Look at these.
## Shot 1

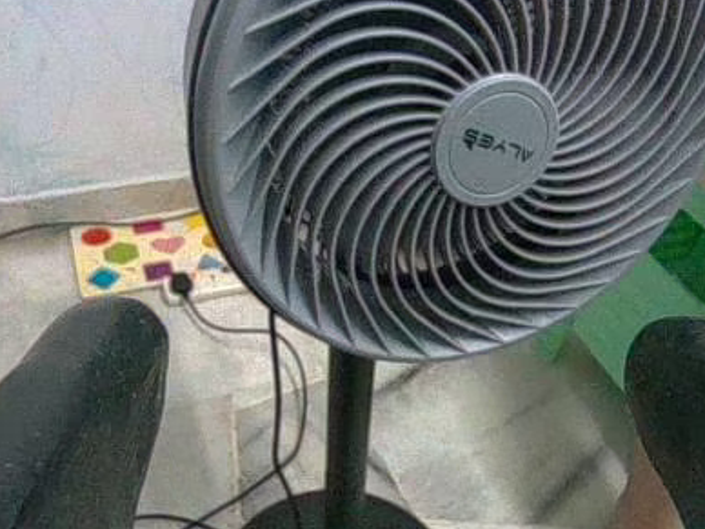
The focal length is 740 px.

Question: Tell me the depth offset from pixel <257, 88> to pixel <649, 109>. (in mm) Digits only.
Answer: 61

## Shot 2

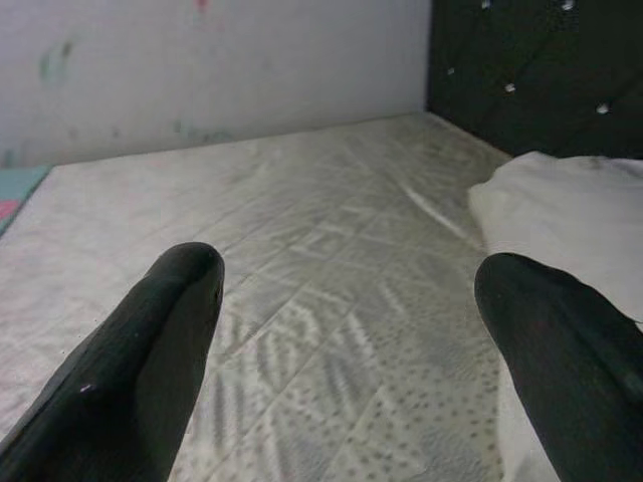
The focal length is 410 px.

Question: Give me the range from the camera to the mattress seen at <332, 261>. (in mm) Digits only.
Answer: 726

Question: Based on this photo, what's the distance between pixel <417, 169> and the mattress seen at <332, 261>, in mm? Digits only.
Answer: 424

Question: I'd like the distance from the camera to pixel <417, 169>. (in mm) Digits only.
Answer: 1020

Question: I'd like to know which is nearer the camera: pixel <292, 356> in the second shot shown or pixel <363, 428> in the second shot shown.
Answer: pixel <363, 428> in the second shot shown

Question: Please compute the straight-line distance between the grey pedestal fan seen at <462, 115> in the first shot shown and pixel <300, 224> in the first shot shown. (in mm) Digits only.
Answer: 84

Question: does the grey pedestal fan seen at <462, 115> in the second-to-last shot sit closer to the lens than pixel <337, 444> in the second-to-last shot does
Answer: Yes

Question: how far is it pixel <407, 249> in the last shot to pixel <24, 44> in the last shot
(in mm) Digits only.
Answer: 1094

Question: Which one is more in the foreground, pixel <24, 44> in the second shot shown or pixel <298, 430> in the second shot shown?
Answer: pixel <298, 430> in the second shot shown

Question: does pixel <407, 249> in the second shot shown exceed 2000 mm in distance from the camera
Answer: No

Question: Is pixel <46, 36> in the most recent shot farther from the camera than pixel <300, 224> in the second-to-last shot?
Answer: Yes

